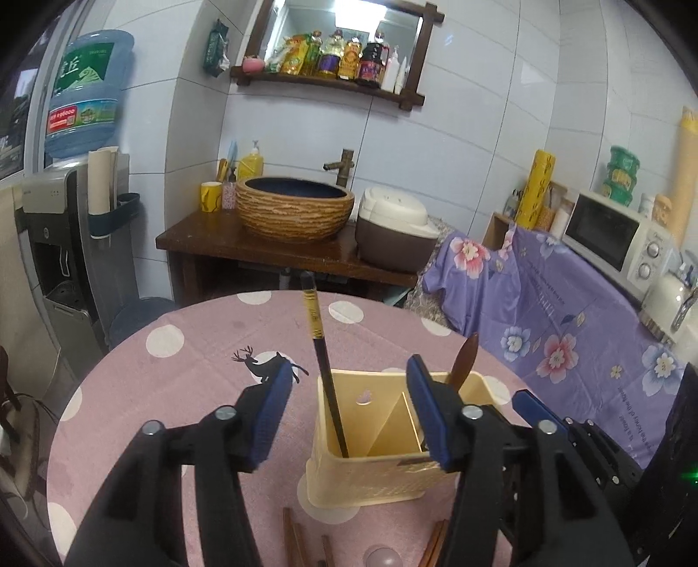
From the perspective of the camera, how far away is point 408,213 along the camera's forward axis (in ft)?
2.087

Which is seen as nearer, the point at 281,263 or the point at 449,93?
the point at 281,263

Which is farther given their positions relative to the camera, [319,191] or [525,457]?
[319,191]

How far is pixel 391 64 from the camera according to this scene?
28.03 inches

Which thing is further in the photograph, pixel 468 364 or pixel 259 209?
pixel 259 209

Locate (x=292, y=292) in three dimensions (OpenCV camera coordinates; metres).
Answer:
(-0.117, -0.001, 0.535)

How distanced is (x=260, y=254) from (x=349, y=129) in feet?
2.108

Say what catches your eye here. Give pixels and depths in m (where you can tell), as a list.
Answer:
- gold-patterned band [314, 315]
- dark brown tapered wooden handle [463, 360]: 0.190 m
- cream-yellow perforated plastic utensil caddy [375, 476]: 0.153 m

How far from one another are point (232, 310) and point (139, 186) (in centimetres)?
59.6

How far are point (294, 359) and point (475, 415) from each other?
34.0cm

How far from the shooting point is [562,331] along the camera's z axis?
0.630 metres

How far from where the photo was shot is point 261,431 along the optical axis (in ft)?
0.255

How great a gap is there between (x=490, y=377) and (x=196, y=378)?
0.485 meters

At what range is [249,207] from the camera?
67.8cm

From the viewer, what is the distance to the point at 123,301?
2.254 feet

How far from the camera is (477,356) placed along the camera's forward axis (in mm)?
477

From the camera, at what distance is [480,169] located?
3.335ft

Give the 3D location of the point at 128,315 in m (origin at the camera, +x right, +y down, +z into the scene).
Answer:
(-0.740, 0.074, 0.664)
